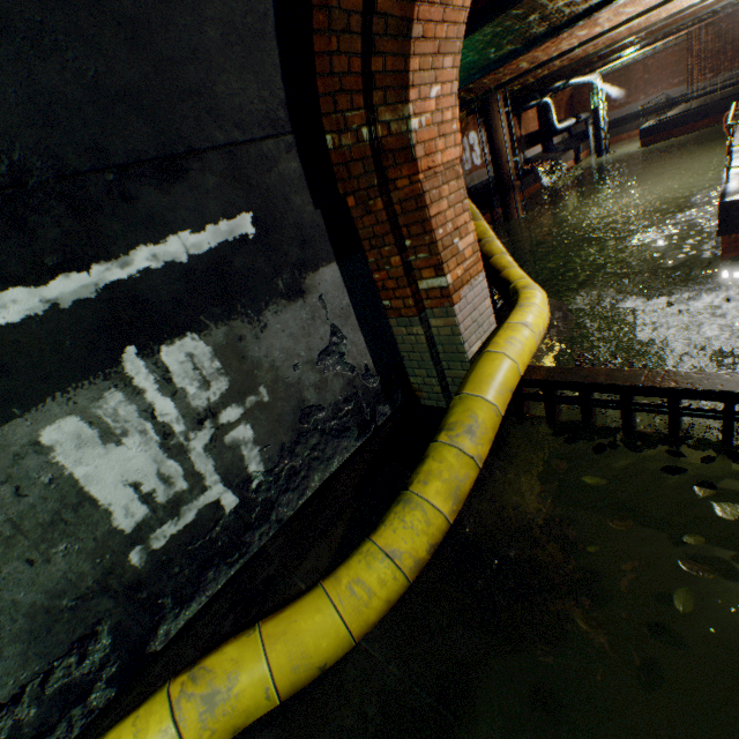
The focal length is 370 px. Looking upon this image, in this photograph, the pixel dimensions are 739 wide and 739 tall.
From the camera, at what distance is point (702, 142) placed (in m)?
24.1

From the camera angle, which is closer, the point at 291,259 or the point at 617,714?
the point at 617,714

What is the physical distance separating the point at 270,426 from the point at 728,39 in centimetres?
3673

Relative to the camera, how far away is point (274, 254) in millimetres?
2682

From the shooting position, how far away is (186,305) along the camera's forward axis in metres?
2.27

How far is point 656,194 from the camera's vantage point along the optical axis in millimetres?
26609

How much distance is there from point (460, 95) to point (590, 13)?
6887 millimetres

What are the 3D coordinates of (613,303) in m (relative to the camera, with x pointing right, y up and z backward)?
(10.70, 2.91, -16.19)

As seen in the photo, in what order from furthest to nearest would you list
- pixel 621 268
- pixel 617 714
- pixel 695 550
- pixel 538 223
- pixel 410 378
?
pixel 538 223, pixel 621 268, pixel 410 378, pixel 695 550, pixel 617 714

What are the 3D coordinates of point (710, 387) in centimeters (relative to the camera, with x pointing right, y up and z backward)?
(235, -12, -255)

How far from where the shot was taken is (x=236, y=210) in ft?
7.98

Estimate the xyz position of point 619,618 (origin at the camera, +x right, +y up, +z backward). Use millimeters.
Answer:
(1498, -1492, -2215)

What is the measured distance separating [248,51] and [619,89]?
46.2 meters

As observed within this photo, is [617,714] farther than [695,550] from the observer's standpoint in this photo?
No

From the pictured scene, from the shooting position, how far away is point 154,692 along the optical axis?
2039 millimetres

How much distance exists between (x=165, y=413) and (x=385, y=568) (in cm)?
168

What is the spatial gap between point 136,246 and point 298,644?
2426 mm

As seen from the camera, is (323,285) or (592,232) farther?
(592,232)

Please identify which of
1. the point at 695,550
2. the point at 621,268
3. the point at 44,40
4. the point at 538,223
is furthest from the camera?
the point at 538,223

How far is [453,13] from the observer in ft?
8.22

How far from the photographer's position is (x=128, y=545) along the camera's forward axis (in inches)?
84.0

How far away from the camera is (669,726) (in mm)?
1778

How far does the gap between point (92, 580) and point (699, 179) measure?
3612 cm
